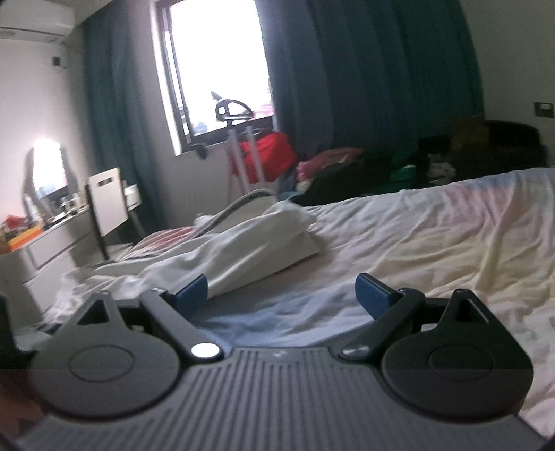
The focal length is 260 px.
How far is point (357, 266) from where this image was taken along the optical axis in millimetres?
452

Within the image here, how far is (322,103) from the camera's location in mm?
1490

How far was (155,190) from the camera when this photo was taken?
1.856m

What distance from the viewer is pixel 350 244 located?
0.535m

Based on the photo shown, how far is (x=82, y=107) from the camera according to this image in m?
1.505

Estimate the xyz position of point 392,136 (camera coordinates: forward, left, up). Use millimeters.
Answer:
(1521, -717, 542)

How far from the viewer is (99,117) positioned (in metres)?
1.579

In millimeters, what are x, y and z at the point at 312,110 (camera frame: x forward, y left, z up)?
(1510, -188, 683)

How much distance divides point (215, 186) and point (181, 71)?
98.5 cm

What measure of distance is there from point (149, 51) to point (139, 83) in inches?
10.97

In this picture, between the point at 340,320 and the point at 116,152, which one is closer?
the point at 340,320

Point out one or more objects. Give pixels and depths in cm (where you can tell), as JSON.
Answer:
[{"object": "white chair", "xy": [108, 200], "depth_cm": 128.3}, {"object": "red bag", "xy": [274, 151], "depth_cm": 138.1}, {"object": "window", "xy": [219, 69]}]

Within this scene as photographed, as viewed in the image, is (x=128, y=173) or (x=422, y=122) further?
(x=128, y=173)

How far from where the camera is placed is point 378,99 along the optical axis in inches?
56.93

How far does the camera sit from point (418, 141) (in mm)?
1497

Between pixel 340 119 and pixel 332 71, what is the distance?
0.324m

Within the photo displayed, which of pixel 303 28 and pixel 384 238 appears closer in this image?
pixel 384 238

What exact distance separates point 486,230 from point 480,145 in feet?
3.852
